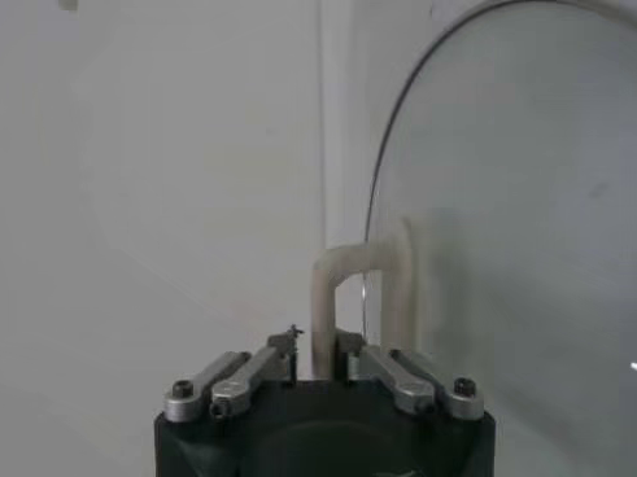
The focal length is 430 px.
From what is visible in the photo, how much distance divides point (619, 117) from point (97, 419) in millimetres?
587

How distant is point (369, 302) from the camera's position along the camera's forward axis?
37.8 centimetres

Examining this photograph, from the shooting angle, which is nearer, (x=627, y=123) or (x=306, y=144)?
(x=627, y=123)

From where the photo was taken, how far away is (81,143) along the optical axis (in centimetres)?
47.3

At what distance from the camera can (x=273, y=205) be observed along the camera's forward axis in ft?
1.75

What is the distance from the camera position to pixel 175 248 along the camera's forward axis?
1.680ft

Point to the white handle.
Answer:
[324, 306]

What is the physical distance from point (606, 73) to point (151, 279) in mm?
488

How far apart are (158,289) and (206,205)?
0.12m

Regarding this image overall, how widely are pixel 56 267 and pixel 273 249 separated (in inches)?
10.19

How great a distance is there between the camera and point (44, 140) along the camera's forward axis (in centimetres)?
46.3

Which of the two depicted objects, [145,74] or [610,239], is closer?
[610,239]

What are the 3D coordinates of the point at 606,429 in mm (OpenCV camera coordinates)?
(86, 57, 132)

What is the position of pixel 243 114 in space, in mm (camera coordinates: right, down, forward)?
(-92, -150, 513)

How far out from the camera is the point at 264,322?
550 millimetres

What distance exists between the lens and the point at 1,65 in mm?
445

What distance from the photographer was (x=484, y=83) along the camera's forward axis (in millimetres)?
177

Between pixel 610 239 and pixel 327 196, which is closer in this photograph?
pixel 610 239
